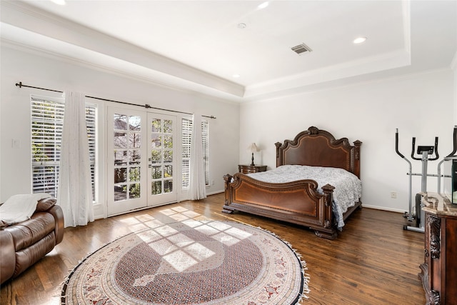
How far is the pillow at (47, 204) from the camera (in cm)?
244.1
